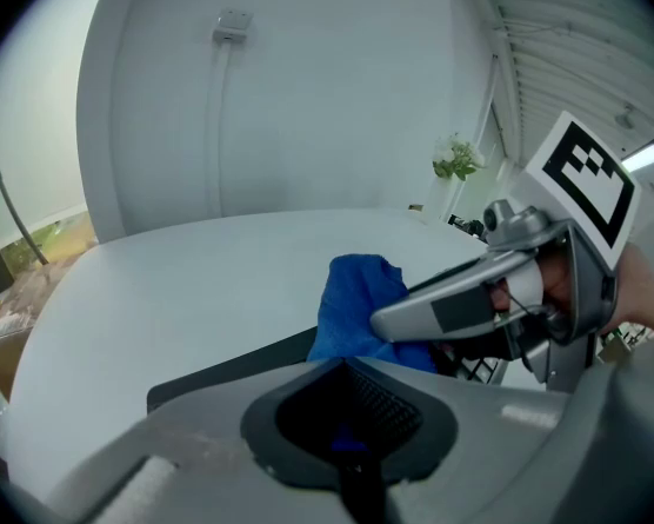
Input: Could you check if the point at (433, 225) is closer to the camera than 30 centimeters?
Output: no
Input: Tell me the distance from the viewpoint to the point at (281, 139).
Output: about 47.1 centimeters
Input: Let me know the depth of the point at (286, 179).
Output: about 55.0 centimeters
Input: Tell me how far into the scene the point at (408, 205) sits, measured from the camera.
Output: about 103.8 centimeters
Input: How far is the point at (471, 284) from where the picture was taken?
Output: about 6.9 centimeters
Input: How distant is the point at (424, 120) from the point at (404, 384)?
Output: about 114.1 centimeters
